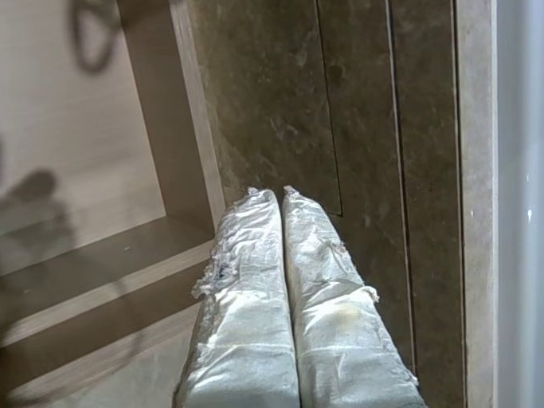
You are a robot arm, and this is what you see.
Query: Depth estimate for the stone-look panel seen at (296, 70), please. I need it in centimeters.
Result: It's about 53.8 centimetres away.
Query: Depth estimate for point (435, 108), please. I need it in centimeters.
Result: It's about 42.0 centimetres away.
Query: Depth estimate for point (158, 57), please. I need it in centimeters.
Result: It's about 50.7 centimetres away.
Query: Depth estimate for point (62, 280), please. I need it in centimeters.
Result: It's about 48.2 centimetres away.
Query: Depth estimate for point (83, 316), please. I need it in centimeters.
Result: It's about 44.4 centimetres away.
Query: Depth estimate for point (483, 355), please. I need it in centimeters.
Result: It's about 48.7 centimetres away.
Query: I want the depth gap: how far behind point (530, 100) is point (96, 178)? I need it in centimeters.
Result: 12.3 centimetres, approximately.
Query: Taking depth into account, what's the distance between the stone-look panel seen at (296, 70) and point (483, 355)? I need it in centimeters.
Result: ~33.2 centimetres
